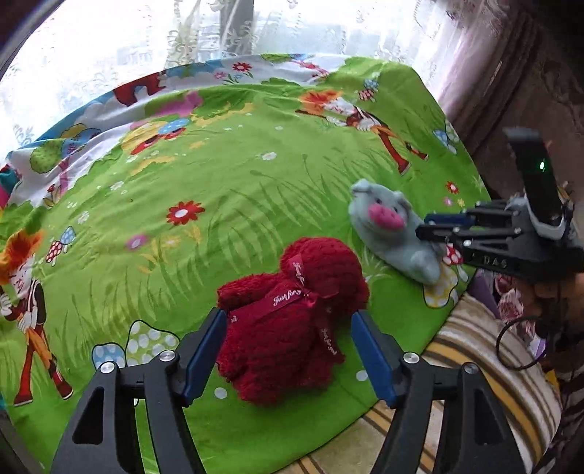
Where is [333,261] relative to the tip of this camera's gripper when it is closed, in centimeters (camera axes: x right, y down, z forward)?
(3.1, -2.8, 2.1)

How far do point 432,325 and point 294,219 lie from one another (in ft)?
0.58

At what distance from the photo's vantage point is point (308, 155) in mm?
277

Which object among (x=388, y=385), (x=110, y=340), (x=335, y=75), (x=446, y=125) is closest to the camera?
(x=388, y=385)

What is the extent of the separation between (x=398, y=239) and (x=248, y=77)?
1.546ft

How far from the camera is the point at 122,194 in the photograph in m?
0.22

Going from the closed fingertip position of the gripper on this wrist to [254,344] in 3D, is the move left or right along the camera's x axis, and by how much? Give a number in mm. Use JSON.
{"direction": "left", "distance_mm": 21}

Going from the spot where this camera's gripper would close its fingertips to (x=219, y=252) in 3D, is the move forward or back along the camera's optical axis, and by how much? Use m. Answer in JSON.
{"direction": "forward", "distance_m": 0.068}

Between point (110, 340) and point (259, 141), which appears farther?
point (259, 141)

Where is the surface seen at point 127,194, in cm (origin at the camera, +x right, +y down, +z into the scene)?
(-19.8, -7.1, 22.0)

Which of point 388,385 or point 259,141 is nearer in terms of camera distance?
point 388,385

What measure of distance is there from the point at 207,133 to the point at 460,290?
0.40 m

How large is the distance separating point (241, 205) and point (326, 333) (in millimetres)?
151

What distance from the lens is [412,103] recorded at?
0.33 metres

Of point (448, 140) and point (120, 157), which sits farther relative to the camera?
point (448, 140)

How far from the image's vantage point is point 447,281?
20.8 cm

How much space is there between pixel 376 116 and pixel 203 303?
43.4 cm

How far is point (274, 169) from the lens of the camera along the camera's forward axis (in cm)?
25.7

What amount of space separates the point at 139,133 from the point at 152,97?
118mm

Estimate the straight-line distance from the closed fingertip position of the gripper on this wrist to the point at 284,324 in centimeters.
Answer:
1.1

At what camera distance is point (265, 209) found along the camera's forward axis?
22.7 centimetres

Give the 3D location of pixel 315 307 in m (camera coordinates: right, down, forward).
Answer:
(0.018, 0.036, 0.141)

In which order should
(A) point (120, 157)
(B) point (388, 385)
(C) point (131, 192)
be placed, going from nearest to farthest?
(B) point (388, 385) → (C) point (131, 192) → (A) point (120, 157)

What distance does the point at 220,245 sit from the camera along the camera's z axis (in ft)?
0.66

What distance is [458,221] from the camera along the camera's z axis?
0.602 feet

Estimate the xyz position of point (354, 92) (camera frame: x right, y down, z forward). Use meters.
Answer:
(0.141, -0.338, 0.374)

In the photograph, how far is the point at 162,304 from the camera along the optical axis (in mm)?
169
